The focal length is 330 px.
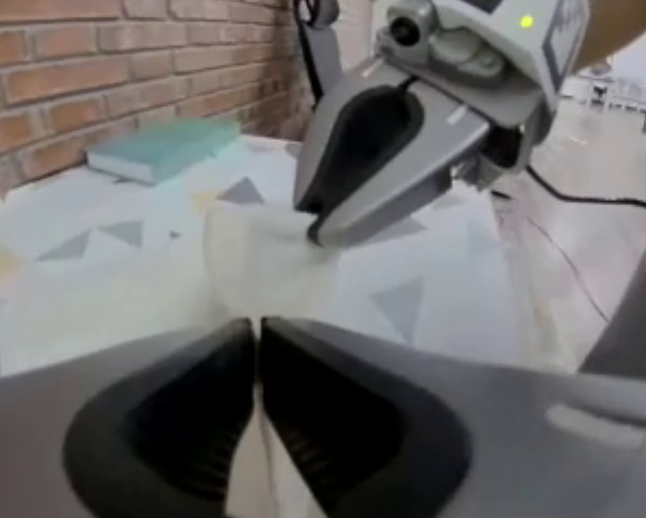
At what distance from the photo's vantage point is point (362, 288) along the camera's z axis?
0.282 meters

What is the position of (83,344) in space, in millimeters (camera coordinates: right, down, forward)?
(-161, 71, 197)

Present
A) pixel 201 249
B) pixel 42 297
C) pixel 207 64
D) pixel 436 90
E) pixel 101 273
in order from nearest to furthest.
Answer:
pixel 436 90 → pixel 42 297 → pixel 101 273 → pixel 201 249 → pixel 207 64

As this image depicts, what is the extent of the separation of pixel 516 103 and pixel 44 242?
1.337 ft

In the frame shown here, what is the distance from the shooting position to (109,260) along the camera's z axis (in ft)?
0.890

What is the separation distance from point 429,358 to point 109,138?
1.907 feet

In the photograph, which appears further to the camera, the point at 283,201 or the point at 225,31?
the point at 225,31

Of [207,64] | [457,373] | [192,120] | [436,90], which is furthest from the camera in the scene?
[207,64]

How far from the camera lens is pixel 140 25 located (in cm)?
41.8

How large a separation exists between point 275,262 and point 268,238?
0.012 m

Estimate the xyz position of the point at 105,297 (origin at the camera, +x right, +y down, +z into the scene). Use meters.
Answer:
(-0.173, 0.040, 0.236)

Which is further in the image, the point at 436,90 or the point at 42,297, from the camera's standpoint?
the point at 42,297

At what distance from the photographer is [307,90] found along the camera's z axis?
50.35 inches

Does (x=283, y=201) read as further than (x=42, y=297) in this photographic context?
Yes

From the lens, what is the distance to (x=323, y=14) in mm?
857

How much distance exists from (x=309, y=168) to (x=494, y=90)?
101 mm

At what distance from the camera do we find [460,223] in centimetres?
37.4

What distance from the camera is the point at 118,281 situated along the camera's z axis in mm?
251

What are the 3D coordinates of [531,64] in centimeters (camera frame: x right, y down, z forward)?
(9.2, -7.3, 11.5)

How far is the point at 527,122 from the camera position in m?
0.134

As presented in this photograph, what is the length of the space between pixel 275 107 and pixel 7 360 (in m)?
1.058

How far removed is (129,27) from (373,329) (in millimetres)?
594

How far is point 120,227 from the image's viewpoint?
0.314 m
